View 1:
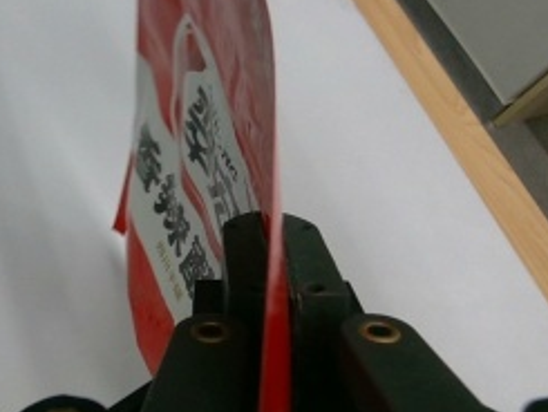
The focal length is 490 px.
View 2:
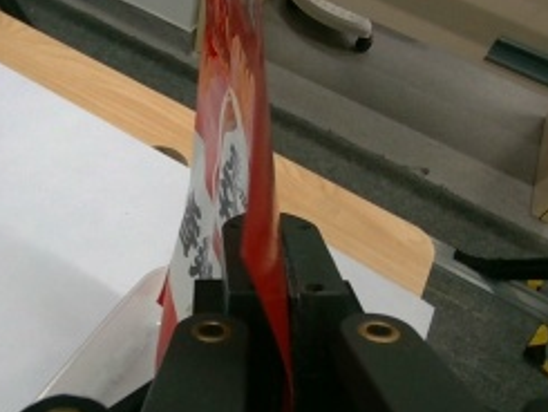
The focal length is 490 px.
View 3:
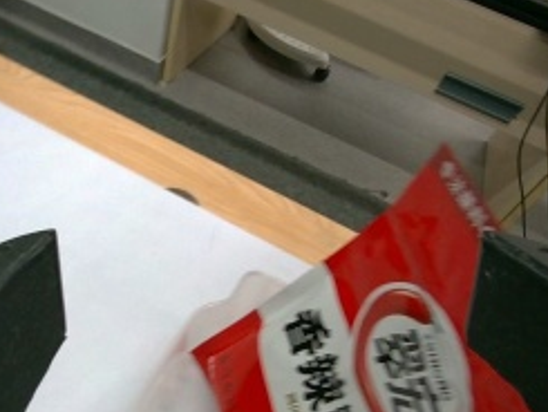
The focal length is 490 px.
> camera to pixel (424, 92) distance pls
Close to 139.3 cm.
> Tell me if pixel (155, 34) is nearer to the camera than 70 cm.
no
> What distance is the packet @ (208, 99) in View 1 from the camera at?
It's about 12.9 cm away.
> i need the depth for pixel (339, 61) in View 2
Roughly 176.4 cm from the viewpoint.
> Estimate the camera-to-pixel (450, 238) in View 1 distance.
Looks like 40.2 cm.
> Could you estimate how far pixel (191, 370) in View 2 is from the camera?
Depth: 6.2 cm.
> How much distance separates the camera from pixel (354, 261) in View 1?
35.8 cm from the camera.
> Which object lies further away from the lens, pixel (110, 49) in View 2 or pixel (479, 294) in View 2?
Pixel (110, 49) in View 2 sits farther back.
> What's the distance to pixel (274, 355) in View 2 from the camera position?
7.8 cm.
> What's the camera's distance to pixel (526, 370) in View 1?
Somewhere near 36.7 cm.
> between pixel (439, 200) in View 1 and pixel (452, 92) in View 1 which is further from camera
Pixel (452, 92) in View 1 is further.
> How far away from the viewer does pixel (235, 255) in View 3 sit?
Roughly 42.5 cm from the viewpoint.
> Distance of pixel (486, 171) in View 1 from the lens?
Roughly 48.9 cm from the viewpoint.
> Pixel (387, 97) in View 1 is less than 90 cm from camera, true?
yes
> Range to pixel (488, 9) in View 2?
Somewhere near 120.3 cm.
